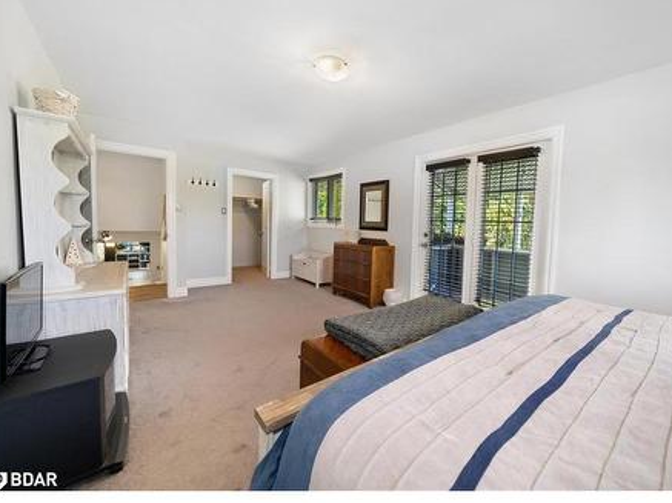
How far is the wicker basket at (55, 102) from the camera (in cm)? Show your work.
Opposite edges: (32, 98), (79, 105)
Actual size ~ 26.0 cm
Size in pixels = sqrt((79 - 32)**2 + (105 - 98)**2) = 48 px
Focal length ~ 280 px
Depth = focal length * actual size / size in pixels = 280 * 26.0 / 48 = 151.7 cm
